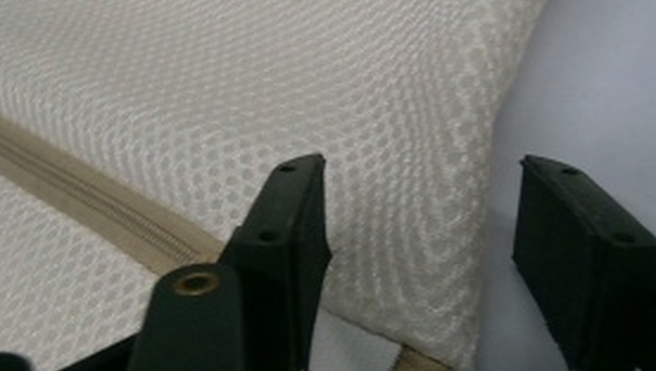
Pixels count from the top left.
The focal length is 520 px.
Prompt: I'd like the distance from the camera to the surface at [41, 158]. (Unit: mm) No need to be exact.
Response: 159 millimeters.

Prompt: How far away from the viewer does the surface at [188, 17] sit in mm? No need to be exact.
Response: 179 millimeters.

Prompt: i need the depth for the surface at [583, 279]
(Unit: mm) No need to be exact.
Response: 71 millimeters.

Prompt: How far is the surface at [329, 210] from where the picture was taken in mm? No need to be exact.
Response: 114 millimeters.

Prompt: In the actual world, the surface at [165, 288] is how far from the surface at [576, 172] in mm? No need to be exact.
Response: 68 millimeters.

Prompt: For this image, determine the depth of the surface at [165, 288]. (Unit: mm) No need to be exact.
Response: 68 millimeters.

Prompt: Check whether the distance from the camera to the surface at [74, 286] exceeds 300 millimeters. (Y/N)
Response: N.

